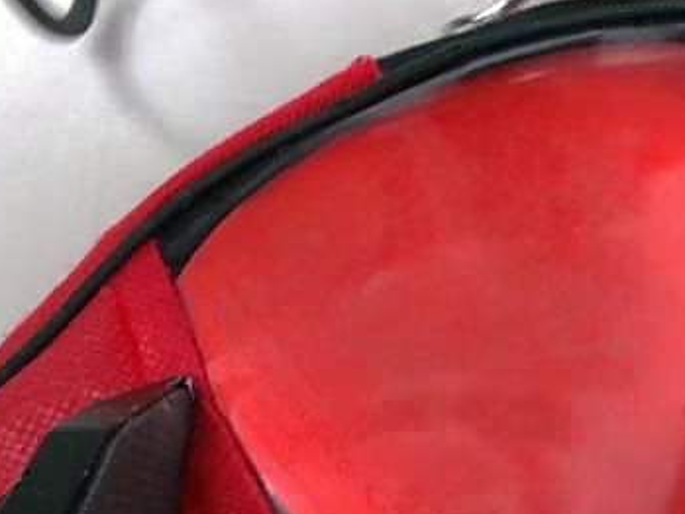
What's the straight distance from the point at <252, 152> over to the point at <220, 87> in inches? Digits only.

1.4

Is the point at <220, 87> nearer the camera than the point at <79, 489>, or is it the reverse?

point at <79, 489>

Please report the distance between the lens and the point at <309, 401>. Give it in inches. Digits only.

4.0

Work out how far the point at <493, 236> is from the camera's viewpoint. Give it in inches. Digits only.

4.6

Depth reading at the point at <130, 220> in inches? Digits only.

4.4

